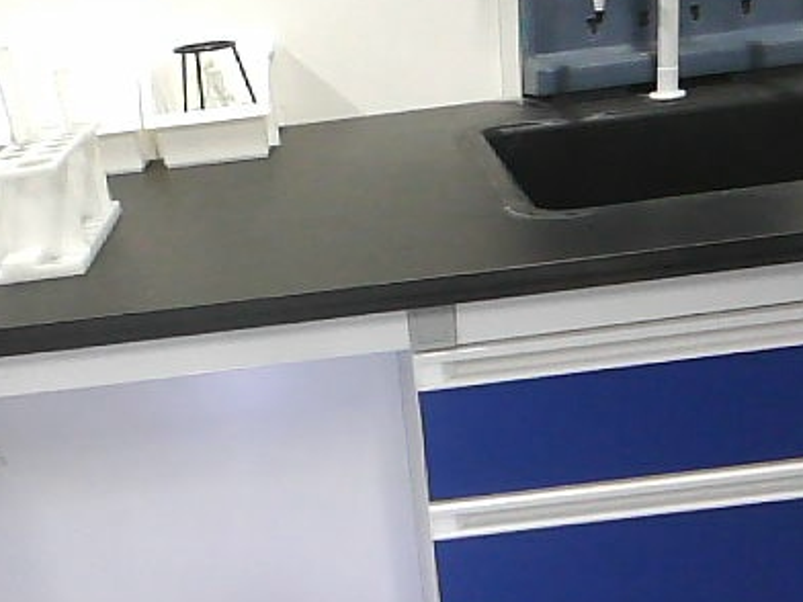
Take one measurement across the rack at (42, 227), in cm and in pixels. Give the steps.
Physical span ≈ 12.8 cm
Edges: (31, 143), (49, 279)
Apparent span = sqrt((49 - 31)^2 + (279 - 143)^2) = 137 px
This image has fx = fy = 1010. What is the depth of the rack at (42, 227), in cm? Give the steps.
Depth = focal length * physical span / apparent span = 1010 * 12.8 / 137 = 94.4 cm
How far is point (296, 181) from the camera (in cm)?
112.6
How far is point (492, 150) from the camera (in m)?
1.254
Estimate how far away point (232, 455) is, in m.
1.271
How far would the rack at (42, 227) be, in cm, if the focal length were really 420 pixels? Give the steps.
Depth = focal length * physical span / apparent span = 420 * 12.8 / 137 = 39.2 cm
